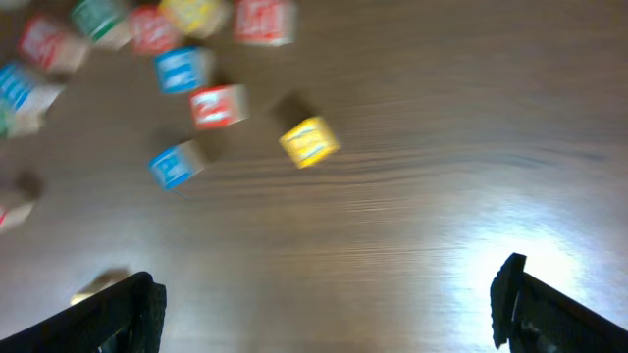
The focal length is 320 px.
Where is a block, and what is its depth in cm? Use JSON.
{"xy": [308, 142], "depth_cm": 25.6}
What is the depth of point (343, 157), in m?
0.29
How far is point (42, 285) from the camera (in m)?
0.39
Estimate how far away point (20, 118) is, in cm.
30.5
